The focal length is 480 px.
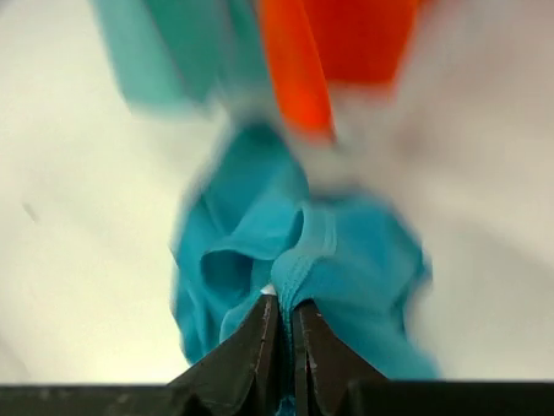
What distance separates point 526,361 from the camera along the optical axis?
0.342 m

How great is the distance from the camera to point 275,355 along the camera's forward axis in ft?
0.360

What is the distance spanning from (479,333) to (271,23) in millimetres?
268

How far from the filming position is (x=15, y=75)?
616mm

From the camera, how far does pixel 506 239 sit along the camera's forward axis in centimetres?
38.2

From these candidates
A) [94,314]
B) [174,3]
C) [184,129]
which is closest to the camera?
[174,3]

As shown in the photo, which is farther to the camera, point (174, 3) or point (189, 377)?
point (174, 3)

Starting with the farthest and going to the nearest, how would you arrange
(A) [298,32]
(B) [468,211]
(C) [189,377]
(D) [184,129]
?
(D) [184,129] > (B) [468,211] > (A) [298,32] > (C) [189,377]

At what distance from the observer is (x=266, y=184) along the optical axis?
42.2 cm

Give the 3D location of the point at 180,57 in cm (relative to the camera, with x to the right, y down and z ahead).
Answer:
(-5.8, -9.0, 29.6)

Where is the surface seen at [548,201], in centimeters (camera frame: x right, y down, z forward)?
(22.0, -0.5, 38.5)

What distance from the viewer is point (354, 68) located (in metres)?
0.282

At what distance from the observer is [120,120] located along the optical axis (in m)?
0.540

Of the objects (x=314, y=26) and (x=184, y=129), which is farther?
(x=184, y=129)

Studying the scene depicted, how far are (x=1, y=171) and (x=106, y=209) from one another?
0.516 feet

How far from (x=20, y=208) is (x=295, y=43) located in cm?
41.0

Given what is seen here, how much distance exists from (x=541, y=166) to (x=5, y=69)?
62.5cm

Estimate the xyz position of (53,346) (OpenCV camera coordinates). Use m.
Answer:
(-0.210, 0.130, 0.447)

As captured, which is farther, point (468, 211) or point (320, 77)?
point (468, 211)

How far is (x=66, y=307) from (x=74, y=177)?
144 mm

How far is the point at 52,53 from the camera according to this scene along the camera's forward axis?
24.21 inches

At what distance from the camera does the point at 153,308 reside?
1.433ft

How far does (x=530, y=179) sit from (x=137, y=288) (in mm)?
358
